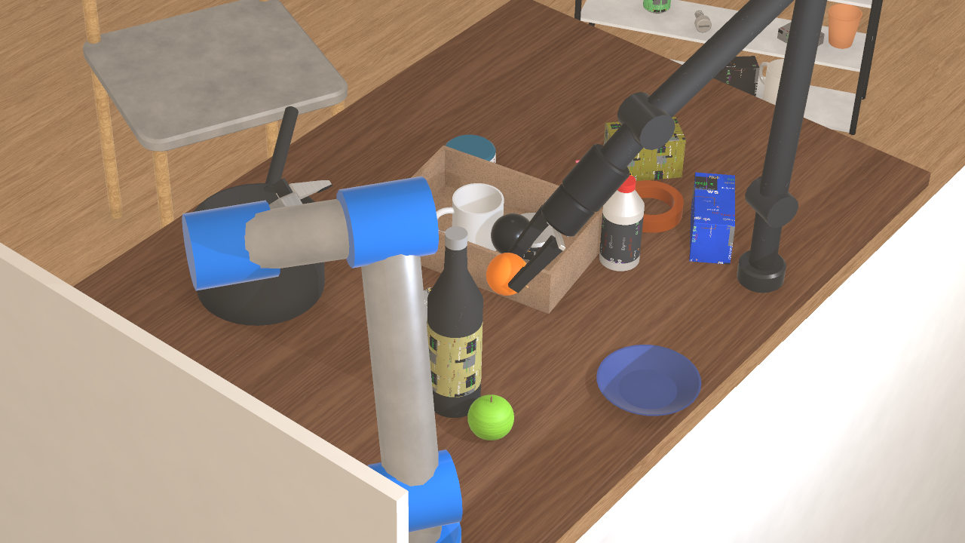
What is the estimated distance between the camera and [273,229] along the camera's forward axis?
7.500 feet

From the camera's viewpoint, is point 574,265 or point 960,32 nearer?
point 574,265

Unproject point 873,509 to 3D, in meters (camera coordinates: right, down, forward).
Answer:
(0.589, 0.359, 2.878)

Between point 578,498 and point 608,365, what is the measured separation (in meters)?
0.252

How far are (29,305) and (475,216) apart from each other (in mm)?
749

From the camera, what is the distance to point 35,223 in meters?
4.226

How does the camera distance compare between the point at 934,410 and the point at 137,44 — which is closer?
the point at 934,410

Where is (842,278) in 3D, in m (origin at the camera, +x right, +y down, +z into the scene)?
(0.780, 0.016, 4.137)

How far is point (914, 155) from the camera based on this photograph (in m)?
4.492

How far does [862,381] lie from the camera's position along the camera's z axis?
2563 mm

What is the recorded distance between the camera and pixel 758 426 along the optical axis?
2303mm

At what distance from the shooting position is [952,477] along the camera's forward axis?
10.471ft

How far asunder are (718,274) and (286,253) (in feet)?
2.893

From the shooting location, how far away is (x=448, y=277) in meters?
2.548

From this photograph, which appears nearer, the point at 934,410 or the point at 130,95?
the point at 934,410

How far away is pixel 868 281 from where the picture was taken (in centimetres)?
240.4

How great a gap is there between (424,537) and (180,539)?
1.068 feet
